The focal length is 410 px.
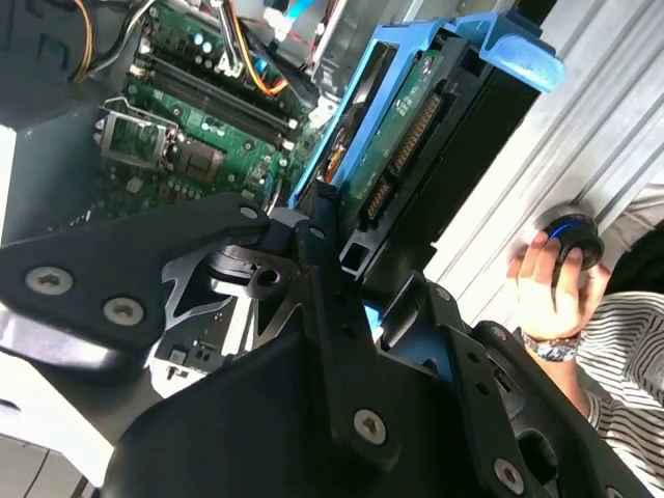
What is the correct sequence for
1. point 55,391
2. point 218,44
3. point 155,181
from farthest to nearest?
point 155,181, point 218,44, point 55,391

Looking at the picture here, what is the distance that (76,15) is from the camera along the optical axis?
36.4cm

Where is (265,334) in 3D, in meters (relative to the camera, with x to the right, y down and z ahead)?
(-0.016, 0.022, 0.103)

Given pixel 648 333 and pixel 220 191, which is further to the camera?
pixel 648 333

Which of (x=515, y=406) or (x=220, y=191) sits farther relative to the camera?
(x=220, y=191)

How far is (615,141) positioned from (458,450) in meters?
0.482

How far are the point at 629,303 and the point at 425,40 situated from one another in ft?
2.613

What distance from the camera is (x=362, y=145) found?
0.154 metres

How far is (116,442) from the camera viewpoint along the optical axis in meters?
0.057

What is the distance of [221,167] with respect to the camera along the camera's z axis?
1.390 ft

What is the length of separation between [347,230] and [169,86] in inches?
12.75

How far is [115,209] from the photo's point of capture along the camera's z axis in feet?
1.448

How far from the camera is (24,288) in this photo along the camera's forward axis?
2.48 inches

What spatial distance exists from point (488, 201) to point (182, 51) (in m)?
0.351

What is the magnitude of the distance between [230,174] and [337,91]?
15.1 centimetres

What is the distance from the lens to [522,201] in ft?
1.532

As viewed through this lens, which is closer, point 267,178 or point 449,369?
point 449,369

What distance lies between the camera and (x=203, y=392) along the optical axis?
0.065 m

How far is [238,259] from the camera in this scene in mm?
112

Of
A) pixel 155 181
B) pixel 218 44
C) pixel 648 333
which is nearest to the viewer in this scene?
pixel 218 44

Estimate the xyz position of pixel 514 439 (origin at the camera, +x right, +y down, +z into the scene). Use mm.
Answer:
(33, 35, 74)

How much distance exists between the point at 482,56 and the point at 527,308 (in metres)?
0.440

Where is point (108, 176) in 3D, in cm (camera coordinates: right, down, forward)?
(-23.0, -7.3, 42.4)
